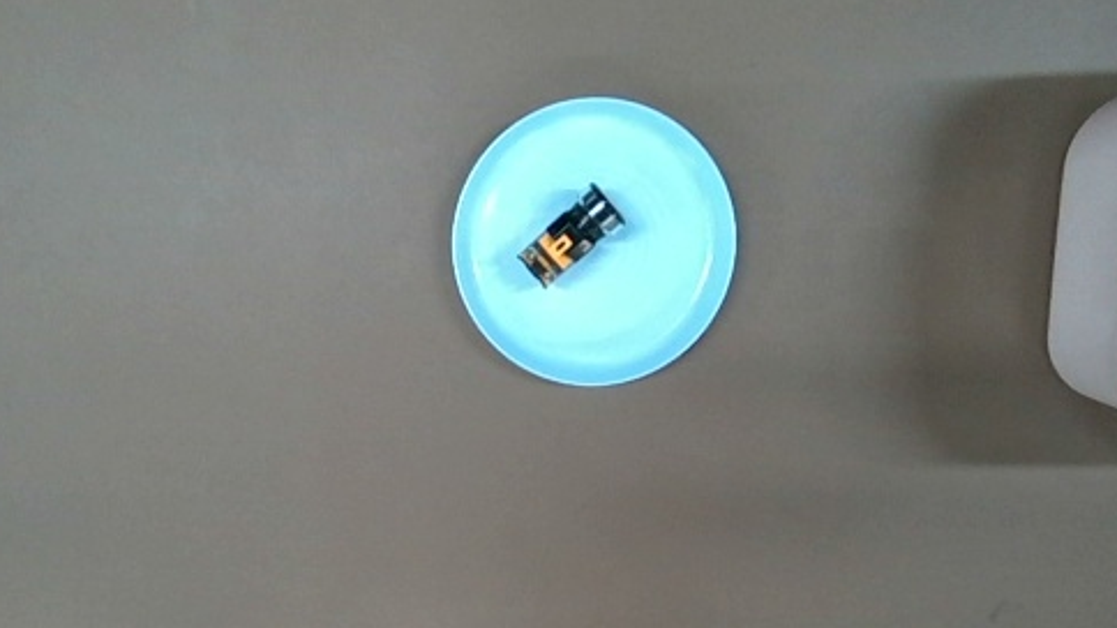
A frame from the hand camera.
- the blue plate width (real): 18.4 centimeters
